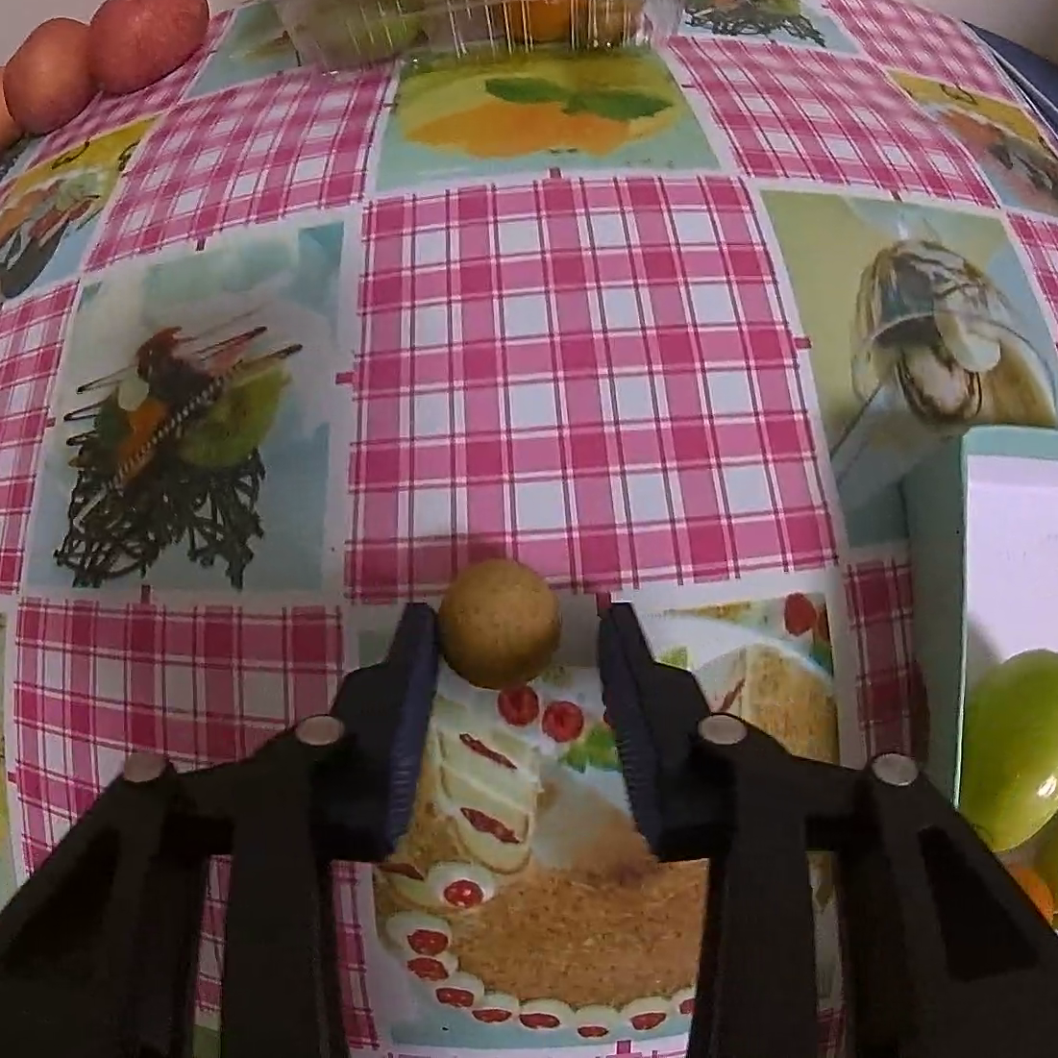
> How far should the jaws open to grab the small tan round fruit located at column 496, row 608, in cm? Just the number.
2.3
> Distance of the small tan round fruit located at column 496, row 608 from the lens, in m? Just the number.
0.109
